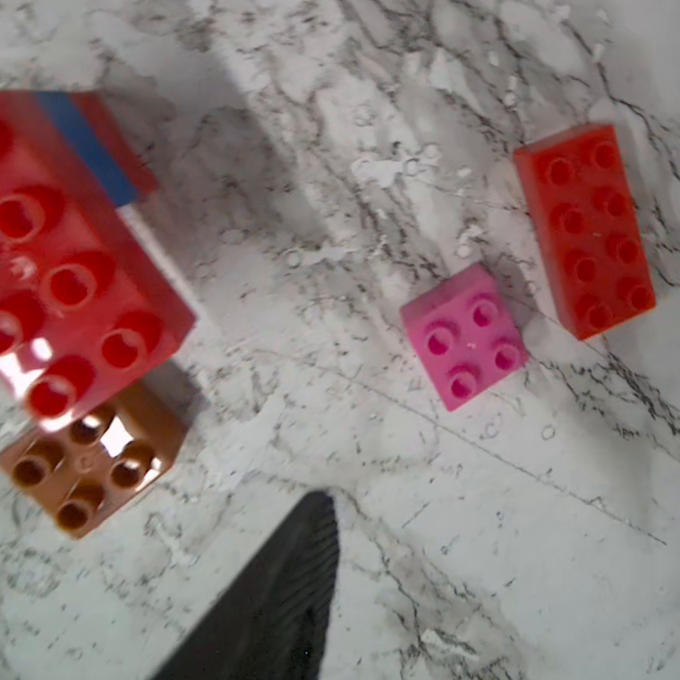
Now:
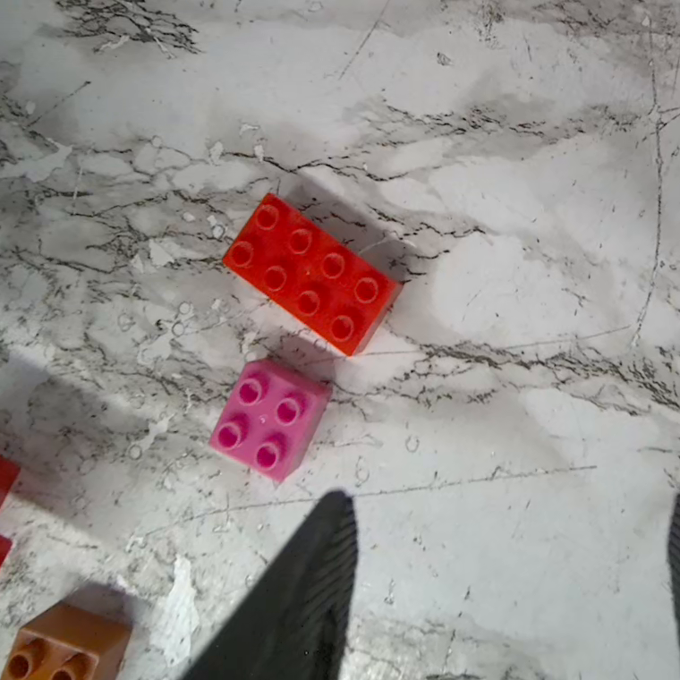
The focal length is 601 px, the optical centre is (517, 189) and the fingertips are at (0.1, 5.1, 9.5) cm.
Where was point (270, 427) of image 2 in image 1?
[472, 356]
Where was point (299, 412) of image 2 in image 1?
[512, 366]
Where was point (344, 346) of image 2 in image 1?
[583, 329]
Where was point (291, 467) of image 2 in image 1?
[464, 403]
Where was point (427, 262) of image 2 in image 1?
[662, 284]
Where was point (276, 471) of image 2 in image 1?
[455, 403]
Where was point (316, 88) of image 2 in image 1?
out of view
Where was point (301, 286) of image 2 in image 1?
[589, 248]
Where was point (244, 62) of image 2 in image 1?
out of view
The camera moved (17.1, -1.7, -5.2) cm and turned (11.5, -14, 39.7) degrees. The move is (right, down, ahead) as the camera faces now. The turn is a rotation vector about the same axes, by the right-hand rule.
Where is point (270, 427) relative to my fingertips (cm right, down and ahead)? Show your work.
Match in image 1: (472, 356)
Lens distortion: small
Without the rotation = (472, 356) rotated by (-11.5, 14, -39.7) degrees = (787, 431)
Shift in x = 787 − 270 = 517 px
Pixels from centre = 787 − 517 = 270 px
Depth = (focal length × move right − pixels from centre × move ahead) ÷ shift = (601 × 17.1 − 270 × (-5.2)) ÷ 517 = (10277.1 − (-1404)) ÷ 517 = 11681.1 ÷ 517 = 22.6 cm
Right of the camera ≈ -9.3 cm
Down from the camera ≈ 8.4 cm
Offset = (right, down, depth) − fingertips = (-9.3, 8.4, 22.6) − (0.1, 5.1, 9.5) = (-9.4, 3.3, 13.1) cm
Between the fingers? no
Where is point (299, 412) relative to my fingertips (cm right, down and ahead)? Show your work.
Match in image 1: (512, 366)
Lens distortion: small
Without the rotation = (512, 366) rotated by (-11.5, 14, -39.7) degrees = (832, 414)
Shift in x = 832 − 299 = 533 px
Pixels from centre = 832 − 517 = 315 px
Depth = (focal length × move right − pixels from centre × move ahead) ÷ shift = (601 × 17.1 − 315 × (-5.2)) ÷ 533 = (10277.1 − (-1638)) ÷ 533 = 11915.1 ÷ 533 = 22.4 cm
Right of the camera ≈ -8.1 cm
Down from the camera ≈ 7.7 cm
Offset = (right, down, depth) − fingertips = (-8.1, 7.7, 22.4) − (0.1, 5.1, 9.5) = (-8.2, 2.6, 12.9) cm
Between the fingers? no
